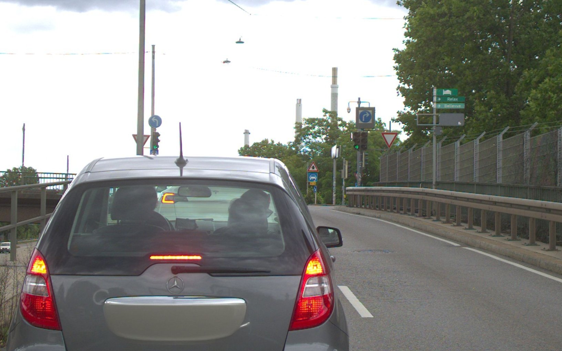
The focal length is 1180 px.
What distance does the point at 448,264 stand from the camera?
61.0ft

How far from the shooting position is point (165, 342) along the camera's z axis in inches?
227

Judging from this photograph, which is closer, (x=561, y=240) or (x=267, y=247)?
(x=267, y=247)

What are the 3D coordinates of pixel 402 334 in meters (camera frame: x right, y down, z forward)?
(1.10, 1.44, 10.74)

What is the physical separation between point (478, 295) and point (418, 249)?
7783mm

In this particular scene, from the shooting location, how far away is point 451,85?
40636mm

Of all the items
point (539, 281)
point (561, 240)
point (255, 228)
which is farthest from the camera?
point (561, 240)

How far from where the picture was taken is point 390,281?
51.7 feet

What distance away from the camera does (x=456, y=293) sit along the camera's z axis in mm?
14263

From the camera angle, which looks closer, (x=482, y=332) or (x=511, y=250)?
(x=482, y=332)

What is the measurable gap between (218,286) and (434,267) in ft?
40.8

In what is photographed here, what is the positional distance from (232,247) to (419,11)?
126ft

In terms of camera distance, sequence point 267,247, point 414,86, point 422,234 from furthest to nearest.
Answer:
1. point 414,86
2. point 422,234
3. point 267,247

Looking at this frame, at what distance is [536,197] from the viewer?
23863 mm

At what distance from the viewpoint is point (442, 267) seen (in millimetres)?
17828

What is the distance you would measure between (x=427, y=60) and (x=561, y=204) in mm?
22059

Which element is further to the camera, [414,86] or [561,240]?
[414,86]

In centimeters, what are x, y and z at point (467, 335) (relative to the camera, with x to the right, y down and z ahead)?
(168, 144, 1072)

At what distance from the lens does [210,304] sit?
5718 millimetres

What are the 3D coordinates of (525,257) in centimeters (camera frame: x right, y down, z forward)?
(402, 135, 1949)

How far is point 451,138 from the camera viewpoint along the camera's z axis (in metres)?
39.9

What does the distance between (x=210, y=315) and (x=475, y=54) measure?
32.1m

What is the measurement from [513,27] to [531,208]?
52.7 feet
